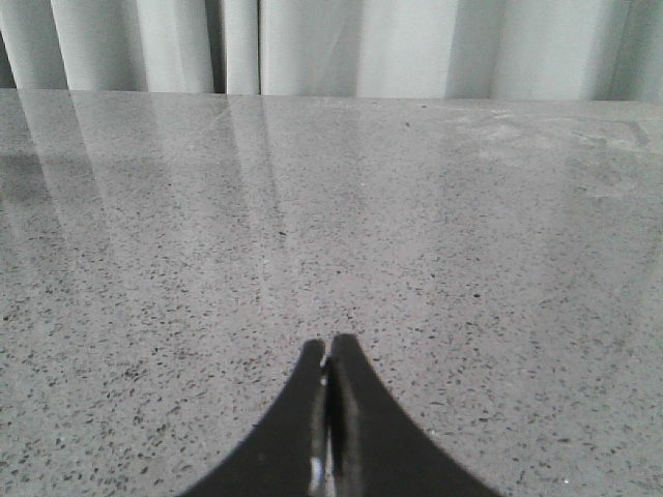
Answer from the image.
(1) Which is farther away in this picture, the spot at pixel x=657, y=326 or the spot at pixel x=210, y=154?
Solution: The spot at pixel x=210, y=154
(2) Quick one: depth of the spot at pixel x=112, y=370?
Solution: 22.0 centimetres
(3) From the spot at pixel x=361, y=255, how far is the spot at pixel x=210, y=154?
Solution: 21.6 centimetres
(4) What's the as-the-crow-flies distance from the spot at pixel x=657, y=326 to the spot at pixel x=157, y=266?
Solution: 25.9 centimetres
